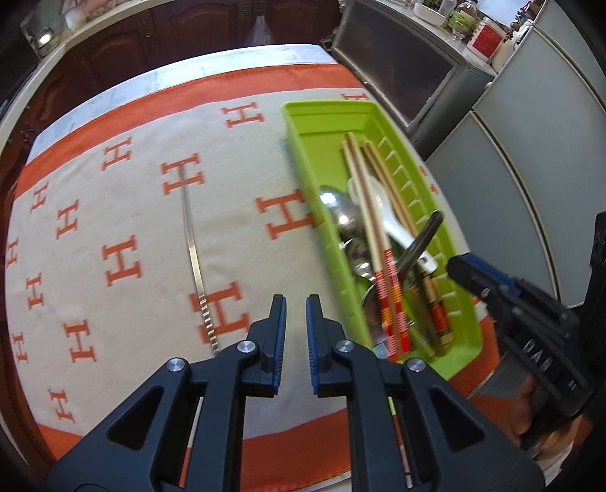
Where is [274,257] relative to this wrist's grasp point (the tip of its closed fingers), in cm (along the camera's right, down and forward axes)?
(-2.0, -1.7, 7.5)

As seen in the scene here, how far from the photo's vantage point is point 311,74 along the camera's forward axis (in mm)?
310

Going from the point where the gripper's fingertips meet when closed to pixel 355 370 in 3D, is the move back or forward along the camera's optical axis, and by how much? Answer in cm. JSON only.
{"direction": "back", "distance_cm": 6.5}

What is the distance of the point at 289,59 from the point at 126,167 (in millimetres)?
326

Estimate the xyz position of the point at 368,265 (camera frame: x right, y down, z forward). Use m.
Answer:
(0.061, 0.023, 0.190)

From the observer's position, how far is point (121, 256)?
183 millimetres

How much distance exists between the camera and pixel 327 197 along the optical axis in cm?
22.1

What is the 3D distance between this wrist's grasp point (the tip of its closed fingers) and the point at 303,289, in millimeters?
70

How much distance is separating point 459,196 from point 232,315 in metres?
0.65

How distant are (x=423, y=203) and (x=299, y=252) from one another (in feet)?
0.44

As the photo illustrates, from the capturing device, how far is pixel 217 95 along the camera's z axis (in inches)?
10.60

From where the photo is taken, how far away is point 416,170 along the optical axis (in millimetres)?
209

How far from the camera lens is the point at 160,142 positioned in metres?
0.23

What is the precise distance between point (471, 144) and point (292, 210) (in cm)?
55.3

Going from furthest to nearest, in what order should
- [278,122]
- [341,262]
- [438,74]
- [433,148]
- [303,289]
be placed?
[433,148], [438,74], [278,122], [303,289], [341,262]

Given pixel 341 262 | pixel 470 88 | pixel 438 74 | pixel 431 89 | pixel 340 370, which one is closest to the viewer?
pixel 340 370

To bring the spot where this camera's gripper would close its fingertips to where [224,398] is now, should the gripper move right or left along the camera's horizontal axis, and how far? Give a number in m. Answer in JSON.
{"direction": "left", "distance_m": 0.019}

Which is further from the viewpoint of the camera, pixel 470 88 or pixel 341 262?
pixel 470 88

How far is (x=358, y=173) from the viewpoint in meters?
0.23

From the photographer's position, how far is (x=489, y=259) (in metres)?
0.47

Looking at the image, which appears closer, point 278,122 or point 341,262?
point 341,262

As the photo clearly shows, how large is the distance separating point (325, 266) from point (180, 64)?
17.01 inches

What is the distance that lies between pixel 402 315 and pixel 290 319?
9.4cm

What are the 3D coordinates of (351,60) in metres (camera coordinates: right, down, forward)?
(0.218, -0.706, 0.712)

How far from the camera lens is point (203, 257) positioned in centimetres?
19.6

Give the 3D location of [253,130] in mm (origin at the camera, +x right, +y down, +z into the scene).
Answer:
(-52, -127, 252)
